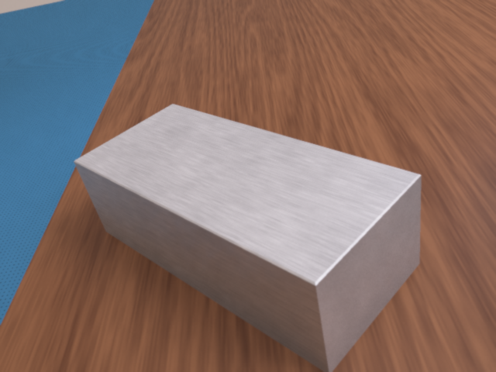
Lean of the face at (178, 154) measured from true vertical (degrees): 90
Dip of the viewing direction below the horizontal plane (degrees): 34
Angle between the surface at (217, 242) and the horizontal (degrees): 90
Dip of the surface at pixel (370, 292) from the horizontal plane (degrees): 90
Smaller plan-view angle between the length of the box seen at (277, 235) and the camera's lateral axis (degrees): 43
